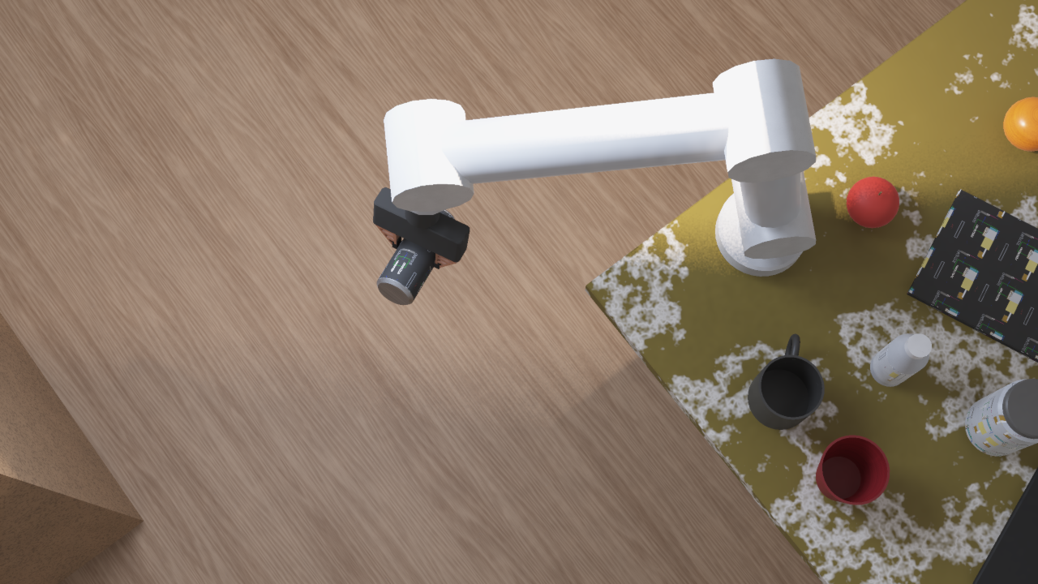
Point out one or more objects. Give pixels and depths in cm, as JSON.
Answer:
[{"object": "cup", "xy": [853, 470], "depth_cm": 172.4}, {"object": "bottle", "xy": [901, 359], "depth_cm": 165.4}]

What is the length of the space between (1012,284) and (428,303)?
1.08 meters

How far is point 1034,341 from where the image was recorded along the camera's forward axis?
1764 mm

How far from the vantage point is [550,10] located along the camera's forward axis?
2.63 metres

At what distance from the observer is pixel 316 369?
8.004 ft

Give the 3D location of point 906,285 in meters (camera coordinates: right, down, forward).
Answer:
(0.526, -0.008, 1.793)

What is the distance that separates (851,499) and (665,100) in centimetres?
60.6

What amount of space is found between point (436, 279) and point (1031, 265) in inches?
43.22

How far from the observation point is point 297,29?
8.583ft

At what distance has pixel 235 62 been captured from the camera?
2.60 metres

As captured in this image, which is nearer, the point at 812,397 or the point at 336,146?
the point at 812,397

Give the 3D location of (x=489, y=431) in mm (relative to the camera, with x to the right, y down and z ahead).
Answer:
(-54, 254, 2410)

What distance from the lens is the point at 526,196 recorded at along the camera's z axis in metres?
2.53

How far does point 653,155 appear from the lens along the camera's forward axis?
141.4cm

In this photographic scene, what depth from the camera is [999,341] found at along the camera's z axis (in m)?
1.77

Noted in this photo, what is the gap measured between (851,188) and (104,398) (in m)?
1.41

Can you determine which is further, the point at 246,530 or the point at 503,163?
the point at 246,530
